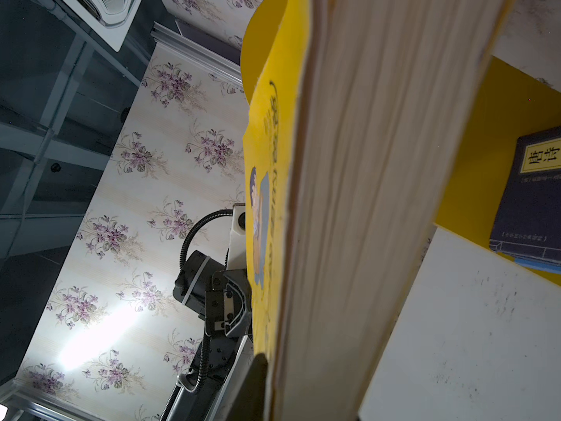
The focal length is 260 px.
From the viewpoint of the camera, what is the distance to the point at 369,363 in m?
0.063

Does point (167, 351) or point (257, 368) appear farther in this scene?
point (167, 351)

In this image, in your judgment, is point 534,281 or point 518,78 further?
point 534,281

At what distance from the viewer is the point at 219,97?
0.781 meters

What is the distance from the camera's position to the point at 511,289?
446 millimetres

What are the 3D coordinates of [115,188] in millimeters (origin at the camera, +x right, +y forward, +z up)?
(-481, 781, 59)

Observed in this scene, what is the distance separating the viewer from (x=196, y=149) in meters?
0.785

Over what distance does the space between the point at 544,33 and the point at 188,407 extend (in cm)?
71.1

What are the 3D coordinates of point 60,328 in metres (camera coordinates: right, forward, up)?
(-0.638, 0.774, -0.321)

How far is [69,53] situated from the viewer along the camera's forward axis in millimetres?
2240

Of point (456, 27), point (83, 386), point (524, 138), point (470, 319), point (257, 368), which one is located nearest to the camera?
point (456, 27)

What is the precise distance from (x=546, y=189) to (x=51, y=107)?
3053 millimetres

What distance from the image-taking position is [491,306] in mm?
469

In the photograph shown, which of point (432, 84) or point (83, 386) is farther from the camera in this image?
point (83, 386)

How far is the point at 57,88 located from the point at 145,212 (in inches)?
89.43

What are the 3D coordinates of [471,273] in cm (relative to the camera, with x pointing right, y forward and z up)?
(40.9, 54.2, -12.7)

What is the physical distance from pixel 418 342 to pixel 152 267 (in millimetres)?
745

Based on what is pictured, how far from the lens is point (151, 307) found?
0.785 meters

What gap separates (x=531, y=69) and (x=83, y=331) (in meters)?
1.157

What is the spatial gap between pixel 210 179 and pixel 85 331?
555mm

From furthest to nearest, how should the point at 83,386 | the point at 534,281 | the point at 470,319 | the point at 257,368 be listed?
the point at 83,386, the point at 470,319, the point at 534,281, the point at 257,368

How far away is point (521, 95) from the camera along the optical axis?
310 mm

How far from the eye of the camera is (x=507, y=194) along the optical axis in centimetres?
30.2
